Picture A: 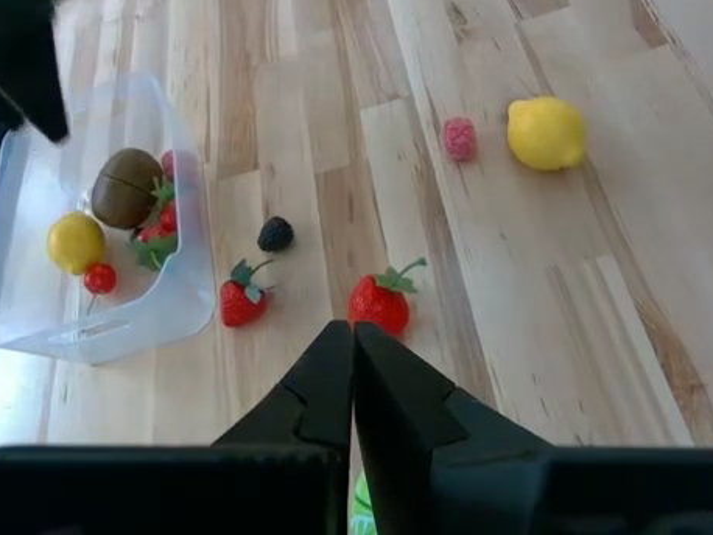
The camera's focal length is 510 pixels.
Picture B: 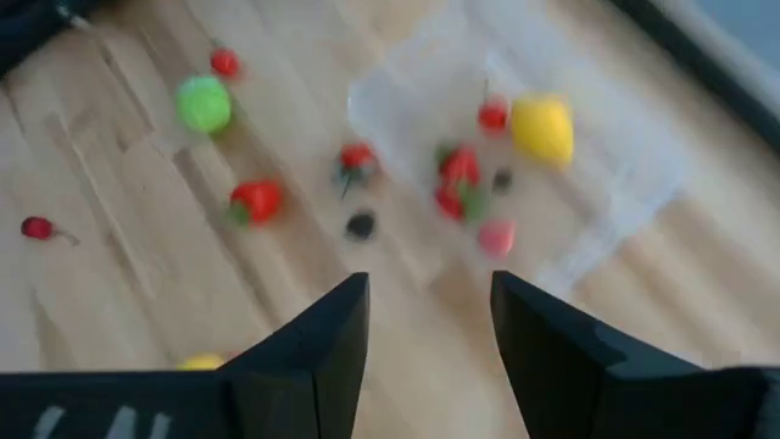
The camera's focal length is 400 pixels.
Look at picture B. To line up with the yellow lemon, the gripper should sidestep right.
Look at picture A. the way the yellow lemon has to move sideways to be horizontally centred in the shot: left.
